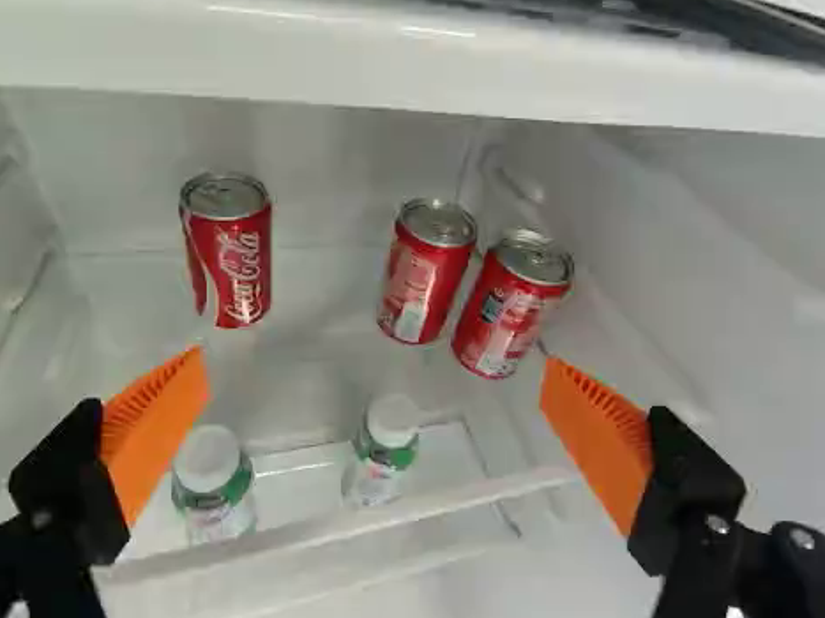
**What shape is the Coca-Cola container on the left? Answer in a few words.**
An upright cylinder

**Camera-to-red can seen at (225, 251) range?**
About 0.272 m.

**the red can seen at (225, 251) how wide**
Roughly 0.054 m.

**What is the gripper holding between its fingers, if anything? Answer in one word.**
Nothing

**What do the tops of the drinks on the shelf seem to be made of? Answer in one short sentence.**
They seem to be made of metal.

